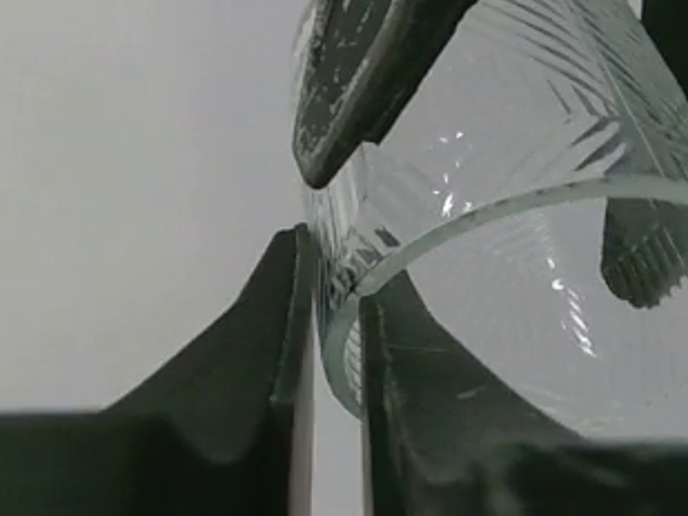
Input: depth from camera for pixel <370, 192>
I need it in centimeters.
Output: 12.2 centimeters.
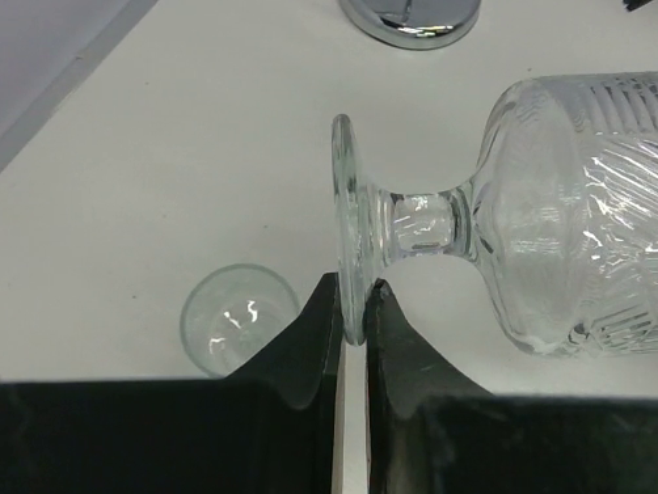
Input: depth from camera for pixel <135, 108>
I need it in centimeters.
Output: 46.2 centimeters.
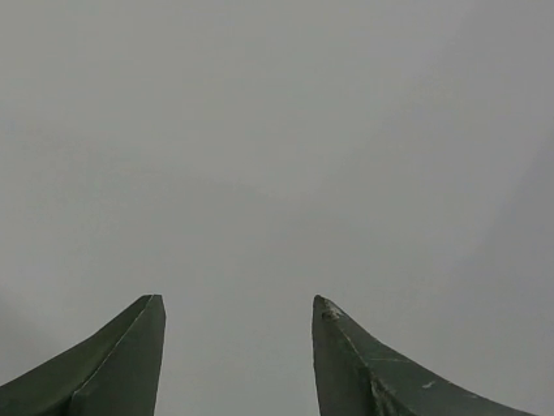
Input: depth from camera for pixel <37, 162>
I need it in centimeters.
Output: 50.4 centimeters.
